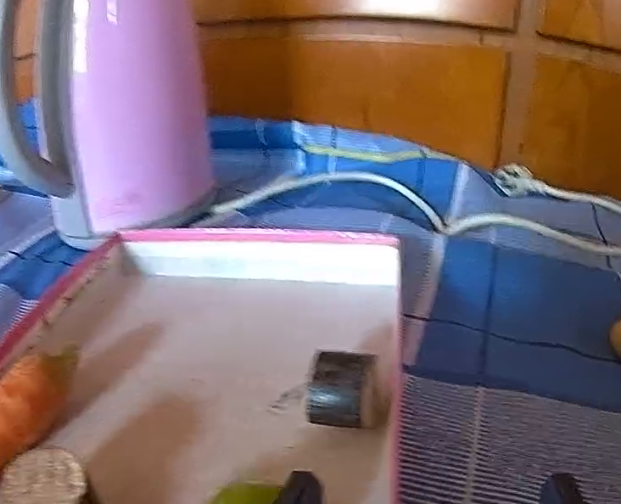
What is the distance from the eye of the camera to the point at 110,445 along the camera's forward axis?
0.196 metres

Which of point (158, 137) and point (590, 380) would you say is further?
point (158, 137)

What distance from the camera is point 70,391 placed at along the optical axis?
22.9 centimetres

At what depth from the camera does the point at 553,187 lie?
46.0 centimetres

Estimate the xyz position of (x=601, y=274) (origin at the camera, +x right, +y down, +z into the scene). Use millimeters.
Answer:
(199, 11, 321)

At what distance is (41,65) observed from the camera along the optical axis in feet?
1.062

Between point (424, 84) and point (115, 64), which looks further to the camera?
point (424, 84)

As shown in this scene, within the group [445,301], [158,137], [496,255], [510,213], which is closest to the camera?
[445,301]

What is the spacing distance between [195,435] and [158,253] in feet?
0.507

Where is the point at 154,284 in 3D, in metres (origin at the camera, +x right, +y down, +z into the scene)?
(-0.098, 0.017, 0.318)

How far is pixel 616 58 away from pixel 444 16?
0.172m

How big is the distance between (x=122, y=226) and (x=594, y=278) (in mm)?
339

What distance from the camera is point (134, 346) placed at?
10.22 inches

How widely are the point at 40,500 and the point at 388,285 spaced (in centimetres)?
21.6

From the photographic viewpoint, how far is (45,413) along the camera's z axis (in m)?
0.194

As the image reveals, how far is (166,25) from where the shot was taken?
351 mm

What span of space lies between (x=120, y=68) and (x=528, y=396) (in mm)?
332

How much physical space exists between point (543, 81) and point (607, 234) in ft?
0.568

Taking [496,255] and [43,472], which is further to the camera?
[496,255]

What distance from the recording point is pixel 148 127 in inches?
14.32

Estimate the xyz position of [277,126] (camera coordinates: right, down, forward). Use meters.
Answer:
(-0.037, -0.129, 0.526)

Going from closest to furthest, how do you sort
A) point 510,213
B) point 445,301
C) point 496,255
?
point 445,301, point 496,255, point 510,213

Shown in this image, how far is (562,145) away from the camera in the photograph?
1.546ft
